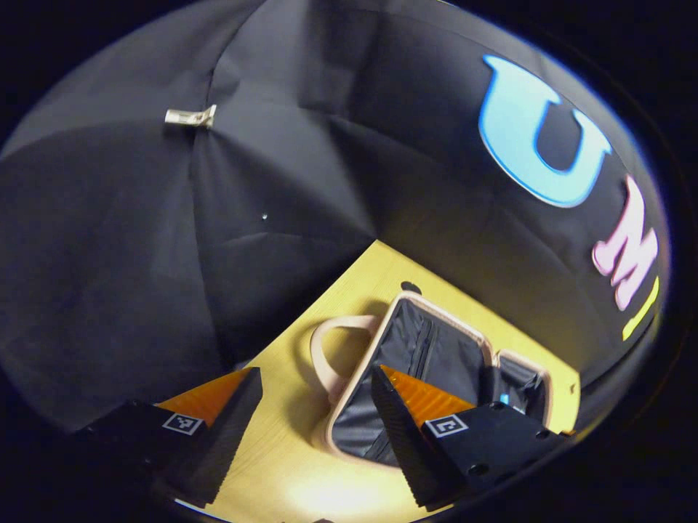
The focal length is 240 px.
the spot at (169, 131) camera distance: 212mm
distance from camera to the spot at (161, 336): 374mm
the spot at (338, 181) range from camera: 501mm
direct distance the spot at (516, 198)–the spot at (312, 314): 444mm
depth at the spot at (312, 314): 349mm
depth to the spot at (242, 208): 453mm
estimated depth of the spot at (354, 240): 635mm
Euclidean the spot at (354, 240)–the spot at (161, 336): 563mm
